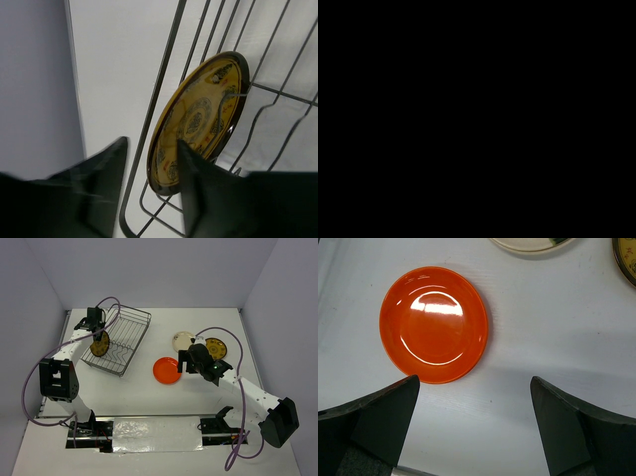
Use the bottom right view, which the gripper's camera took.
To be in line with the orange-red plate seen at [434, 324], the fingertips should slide 0.060 m left.
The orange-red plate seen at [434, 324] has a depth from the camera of 0.269 m.
